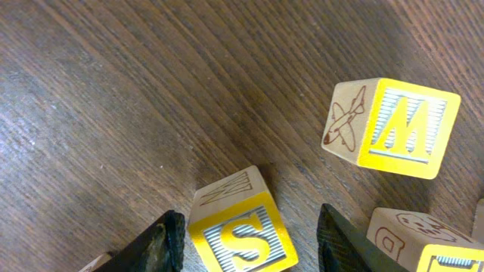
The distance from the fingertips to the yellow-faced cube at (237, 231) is 1.4 centimetres.
